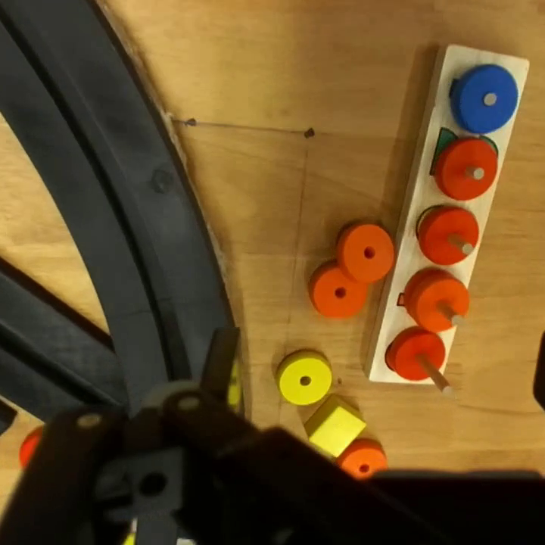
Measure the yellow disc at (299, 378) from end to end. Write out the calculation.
Actual span ~ 3.6 cm
Opposite edges: (277, 384), (330, 370)
Span in pixels = sqrt((330 - 277)**2 + (384 - 370)**2) = 55 px
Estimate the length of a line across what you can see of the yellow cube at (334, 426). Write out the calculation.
Actual span ~ 3.2 cm
Opposite edges: (316, 410), (351, 442)
Span in pixels = sqrt((351 - 316)**2 + (442 - 410)**2) = 47 px
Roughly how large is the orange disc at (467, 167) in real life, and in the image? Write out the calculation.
Actual span ~ 3.6 cm
Opposite edges: (443, 192), (489, 145)
Span in pixels = sqrt((489 - 443)**2 + (192 - 145)**2) = 66 px
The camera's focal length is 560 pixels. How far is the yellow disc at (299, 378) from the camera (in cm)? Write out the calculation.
Depth = focal length * actual span / span in pixels = 560 * 3.6 / 55 = 36.7 cm
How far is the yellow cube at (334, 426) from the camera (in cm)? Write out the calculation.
Depth = focal length * actual span / span in pixels = 560 * 3.2 / 47 = 38.1 cm
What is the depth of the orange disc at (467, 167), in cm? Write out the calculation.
Depth = focal length * actual span / span in pixels = 560 * 3.6 / 66 = 30.5 cm
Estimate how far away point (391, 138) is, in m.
0.334
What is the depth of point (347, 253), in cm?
33.5
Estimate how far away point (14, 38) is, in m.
0.252
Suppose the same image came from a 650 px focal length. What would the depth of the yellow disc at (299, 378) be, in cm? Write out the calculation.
Depth = focal length * actual span / span in pixels = 650 * 3.6 / 55 = 42.5 cm
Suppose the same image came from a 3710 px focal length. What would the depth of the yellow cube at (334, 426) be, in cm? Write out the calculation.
Depth = focal length * actual span / span in pixels = 3710 * 3.2 / 47 = 252.6 cm
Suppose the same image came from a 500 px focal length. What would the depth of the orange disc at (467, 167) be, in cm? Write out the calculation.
Depth = focal length * actual span / span in pixels = 500 * 3.6 / 66 = 27.3 cm
